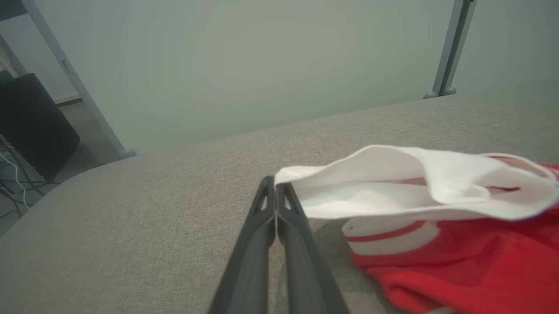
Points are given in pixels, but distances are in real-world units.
Query: Please determine how far apart the point at (375, 59) and the point at (93, 11) are.
Result: about 67.4 centimeters
Query: From the camera, how far is the point at (145, 168)?
Result: about 29.7 centimeters
Query: Estimate how far from the lens the point at (93, 11) is.
Result: about 43.6 centimeters
Query: What depth would a depth sensor at the camera report for the point at (375, 59)?
Result: about 56.6 centimeters
Query: What is the distance between the camera and the point at (443, 33)?
Result: about 54.4 centimeters
